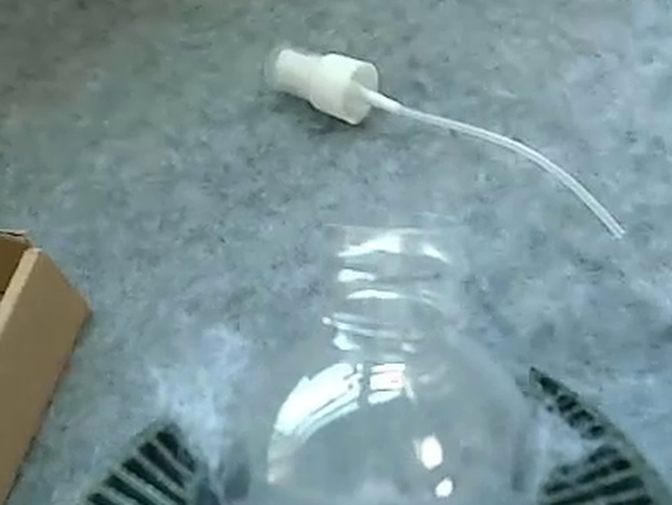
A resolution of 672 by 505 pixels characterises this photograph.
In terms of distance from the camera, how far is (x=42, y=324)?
250mm

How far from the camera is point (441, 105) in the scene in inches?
11.72

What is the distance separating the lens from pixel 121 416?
0.830ft

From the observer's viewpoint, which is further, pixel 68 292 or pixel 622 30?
pixel 622 30

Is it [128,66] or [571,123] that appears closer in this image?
[571,123]

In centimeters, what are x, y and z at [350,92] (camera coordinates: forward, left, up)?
(28.8, -0.5, 5.9)

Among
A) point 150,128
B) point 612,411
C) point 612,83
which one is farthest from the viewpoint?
point 150,128

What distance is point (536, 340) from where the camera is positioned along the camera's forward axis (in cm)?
24.2

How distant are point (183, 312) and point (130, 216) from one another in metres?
0.052

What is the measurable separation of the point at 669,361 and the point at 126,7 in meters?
0.274

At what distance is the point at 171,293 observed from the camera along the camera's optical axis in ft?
0.903

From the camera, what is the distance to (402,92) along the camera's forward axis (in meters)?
0.305

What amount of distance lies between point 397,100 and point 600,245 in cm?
9.6

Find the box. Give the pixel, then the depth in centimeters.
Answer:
(4, 386), 23.5 centimeters

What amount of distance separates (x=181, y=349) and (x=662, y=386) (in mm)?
150

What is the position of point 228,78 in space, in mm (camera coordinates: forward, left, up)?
(326, 45, 73)

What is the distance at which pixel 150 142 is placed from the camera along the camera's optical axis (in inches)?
12.42

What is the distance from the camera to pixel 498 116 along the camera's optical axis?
0.951 feet
